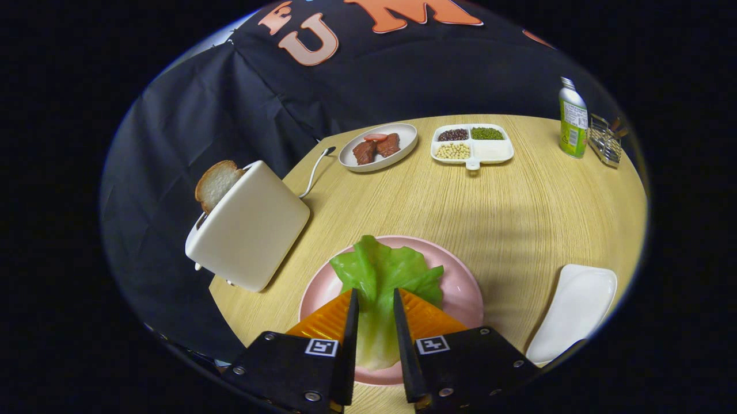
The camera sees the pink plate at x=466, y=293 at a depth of 5.9 inches.
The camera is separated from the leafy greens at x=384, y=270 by 6.3 inches.
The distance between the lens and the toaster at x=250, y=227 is 10.0 inches.
